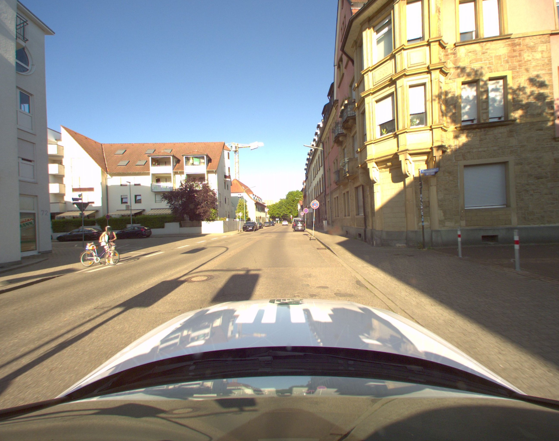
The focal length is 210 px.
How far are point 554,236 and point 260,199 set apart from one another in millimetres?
67207

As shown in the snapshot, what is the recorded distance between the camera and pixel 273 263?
811 centimetres

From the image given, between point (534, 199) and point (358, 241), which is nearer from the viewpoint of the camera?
point (534, 199)

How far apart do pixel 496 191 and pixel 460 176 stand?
1582 mm

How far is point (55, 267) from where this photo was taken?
9.82 m

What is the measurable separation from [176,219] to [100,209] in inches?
476

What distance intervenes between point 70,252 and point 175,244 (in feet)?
22.1

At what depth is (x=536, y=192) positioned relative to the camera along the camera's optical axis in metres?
8.27

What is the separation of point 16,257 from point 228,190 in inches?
1372

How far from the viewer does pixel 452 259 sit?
22.2 feet

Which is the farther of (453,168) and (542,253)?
(453,168)

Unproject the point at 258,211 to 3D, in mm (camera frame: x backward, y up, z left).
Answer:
(-62832, 2309, 7472)

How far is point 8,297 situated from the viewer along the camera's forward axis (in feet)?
19.0

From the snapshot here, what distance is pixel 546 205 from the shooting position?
821 cm

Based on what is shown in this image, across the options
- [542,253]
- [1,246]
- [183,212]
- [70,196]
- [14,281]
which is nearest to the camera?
[542,253]

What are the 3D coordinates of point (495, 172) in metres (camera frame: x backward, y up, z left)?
(-8.62, 1.92, -8.76)

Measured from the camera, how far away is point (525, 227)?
829 cm

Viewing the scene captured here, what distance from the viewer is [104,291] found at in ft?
19.7

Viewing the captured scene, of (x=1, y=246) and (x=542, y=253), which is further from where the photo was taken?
(x=1, y=246)

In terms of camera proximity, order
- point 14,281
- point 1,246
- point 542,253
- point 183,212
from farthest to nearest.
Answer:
1. point 183,212
2. point 1,246
3. point 14,281
4. point 542,253

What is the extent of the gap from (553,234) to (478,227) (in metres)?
2.55

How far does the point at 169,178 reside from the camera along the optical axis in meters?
33.7

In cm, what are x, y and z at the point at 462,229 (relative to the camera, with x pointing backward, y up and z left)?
(-868, -41, -742)
